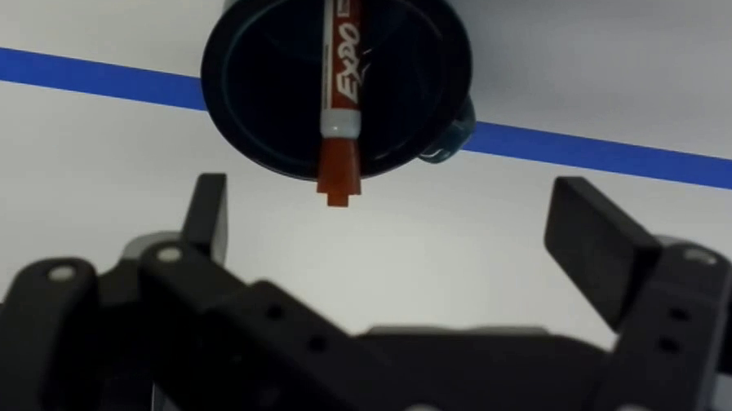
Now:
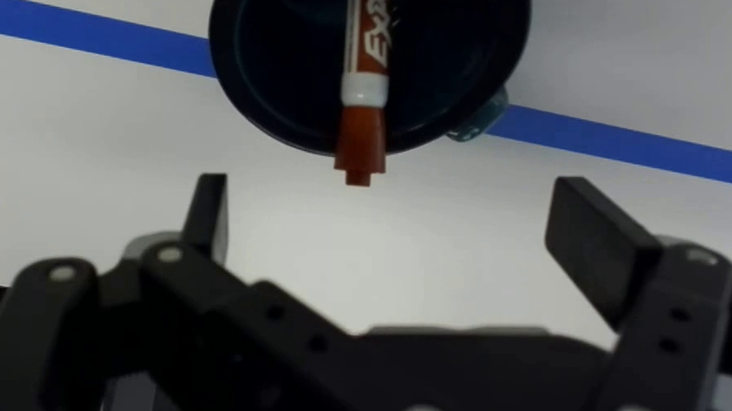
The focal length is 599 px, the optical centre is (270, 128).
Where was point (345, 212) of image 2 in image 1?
[354, 228]
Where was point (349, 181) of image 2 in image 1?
[330, 202]
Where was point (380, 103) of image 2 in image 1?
[354, 134]
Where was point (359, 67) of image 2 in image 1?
[333, 104]
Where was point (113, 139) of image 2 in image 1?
[139, 170]
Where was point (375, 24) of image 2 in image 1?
[346, 67]
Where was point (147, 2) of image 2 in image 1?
[160, 51]
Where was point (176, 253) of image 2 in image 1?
on the gripper
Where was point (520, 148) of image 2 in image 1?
[510, 162]
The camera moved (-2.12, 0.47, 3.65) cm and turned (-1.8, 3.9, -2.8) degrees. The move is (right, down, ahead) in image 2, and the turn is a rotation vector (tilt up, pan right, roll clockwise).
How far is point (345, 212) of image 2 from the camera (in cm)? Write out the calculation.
In image 1: (354, 228)
Lens distortion: small
With the camera's turn undone = (354, 228) rotated by (1.8, -3.9, 2.8) degrees = (308, 211)
Parallax in x = 308 - 345 = -37 px
Pixels from centre = 308 - 270 = 38 px
Depth = (focal length · move right - pixels from centre · move ahead) / parallax = (599 · (-2.12) - 38 · 3.65) / (-37) = (-1269.88 - 138.7) / (-37) = -1408.58 / (-37) = 38.1 cm
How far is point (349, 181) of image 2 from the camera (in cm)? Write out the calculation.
In image 1: (330, 202)
Lens distortion: small
With the camera's turn undone = (330, 202) rotated by (1.8, -3.9, 2.8) degrees = (286, 185)
Parallax in x = 286 - 349 = -63 px
Pixels from centre = 286 - 270 = 16 px
Depth = (focal length · move right - pixels from centre · move ahead) / parallax = (599 · (-2.12) - 16 · 3.65) / (-63) = (-1269.88 - 58.4) / (-63) = -1328.28 / (-63) = 21.1 cm
